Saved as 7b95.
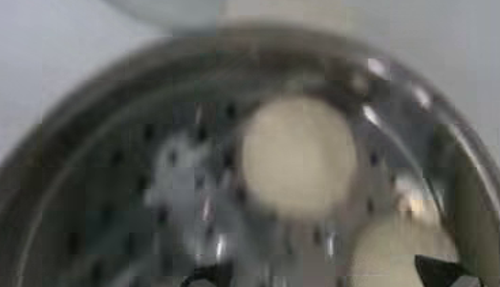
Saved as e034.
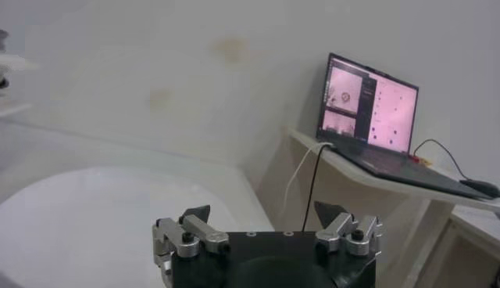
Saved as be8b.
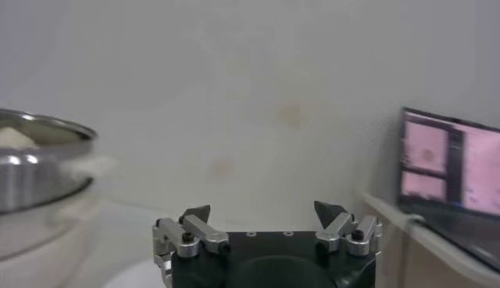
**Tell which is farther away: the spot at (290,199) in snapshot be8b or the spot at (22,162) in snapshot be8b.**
Probably the spot at (290,199) in snapshot be8b.

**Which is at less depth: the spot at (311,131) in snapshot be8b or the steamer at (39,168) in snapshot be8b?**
The steamer at (39,168) in snapshot be8b is nearer the lens.

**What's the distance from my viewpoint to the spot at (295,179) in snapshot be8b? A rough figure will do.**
The spot at (295,179) in snapshot be8b sits about 71 cm away.

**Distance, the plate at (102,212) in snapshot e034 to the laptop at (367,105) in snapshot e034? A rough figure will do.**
Looks like 74 cm.

